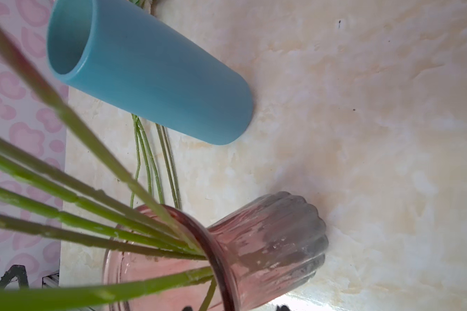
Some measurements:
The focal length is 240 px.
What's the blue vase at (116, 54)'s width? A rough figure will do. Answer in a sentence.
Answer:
A grasp on the blue vase at (116, 54) requires a jaw opening of about 8 centimetres.
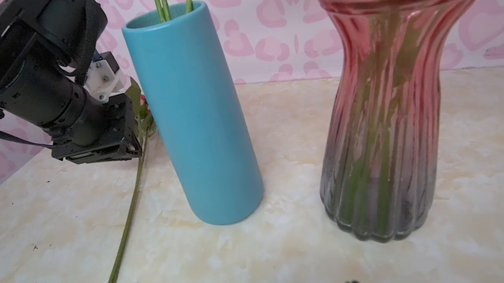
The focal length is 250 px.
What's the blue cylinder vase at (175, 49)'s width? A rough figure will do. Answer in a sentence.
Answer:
A grasp on the blue cylinder vase at (175, 49) requires a jaw opening of about 8 centimetres.
